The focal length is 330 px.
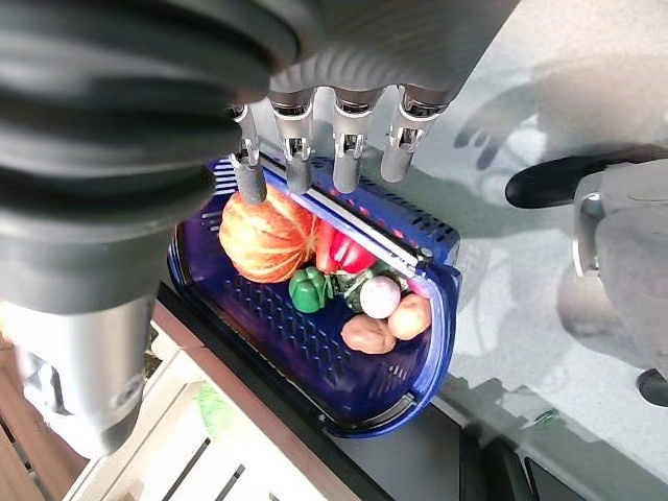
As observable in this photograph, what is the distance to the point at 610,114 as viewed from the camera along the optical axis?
481 millimetres

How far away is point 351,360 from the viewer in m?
0.566

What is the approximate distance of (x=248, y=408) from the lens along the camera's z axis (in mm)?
438

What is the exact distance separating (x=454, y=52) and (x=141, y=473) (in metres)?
0.713

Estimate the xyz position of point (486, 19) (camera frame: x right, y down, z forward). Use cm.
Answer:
(3.9, -5.8, 7.7)

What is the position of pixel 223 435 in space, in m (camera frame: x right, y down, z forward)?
(-0.146, 0.261, 0.522)

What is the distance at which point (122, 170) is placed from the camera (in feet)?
0.147

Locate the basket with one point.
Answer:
(312,344)

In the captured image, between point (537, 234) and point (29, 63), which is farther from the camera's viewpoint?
point (537, 234)

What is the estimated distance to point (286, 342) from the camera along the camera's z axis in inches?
21.97

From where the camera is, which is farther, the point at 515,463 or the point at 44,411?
the point at 515,463

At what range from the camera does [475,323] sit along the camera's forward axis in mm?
695

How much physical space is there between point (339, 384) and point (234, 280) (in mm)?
275

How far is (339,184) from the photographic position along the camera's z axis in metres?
0.199

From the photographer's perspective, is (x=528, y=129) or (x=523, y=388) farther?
(x=523, y=388)

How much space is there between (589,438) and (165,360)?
0.795 metres

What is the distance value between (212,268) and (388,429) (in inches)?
15.96

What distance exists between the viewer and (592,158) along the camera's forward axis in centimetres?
50.6
